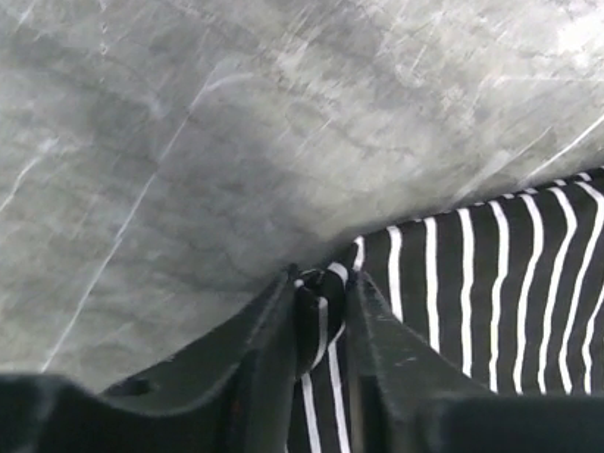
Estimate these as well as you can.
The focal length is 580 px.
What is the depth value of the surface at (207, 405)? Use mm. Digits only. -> 64
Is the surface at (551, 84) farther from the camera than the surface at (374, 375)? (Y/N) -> Y.
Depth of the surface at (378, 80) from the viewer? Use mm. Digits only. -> 133
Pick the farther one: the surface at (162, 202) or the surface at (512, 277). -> surface at (512, 277)
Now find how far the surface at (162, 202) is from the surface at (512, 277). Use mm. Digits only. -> 103
